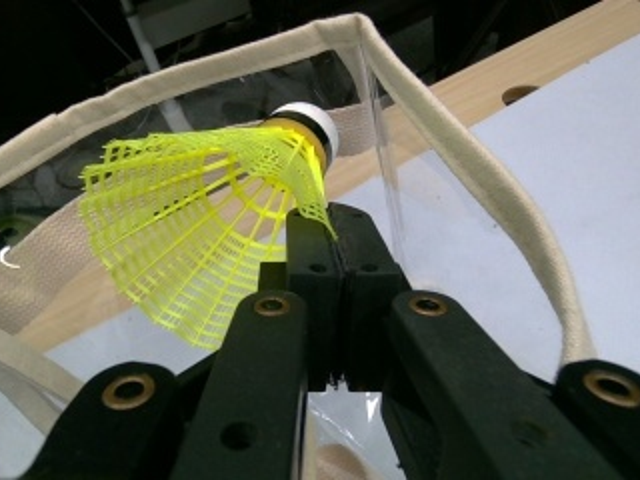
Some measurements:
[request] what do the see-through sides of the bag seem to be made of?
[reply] they look like clear, flexible plastic.
[request] Let me know the depth of pixel (27,449). Tell me briefly.
[reply] Around 26.8 cm.
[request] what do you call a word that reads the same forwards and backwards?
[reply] a palindrome
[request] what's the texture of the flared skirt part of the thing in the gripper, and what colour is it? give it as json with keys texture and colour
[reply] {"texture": "open mesh", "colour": "yellow"}
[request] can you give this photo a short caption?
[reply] gripper holding a shuttlecock over a clear bag
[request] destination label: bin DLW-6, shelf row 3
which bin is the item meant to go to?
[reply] bin DLW-6
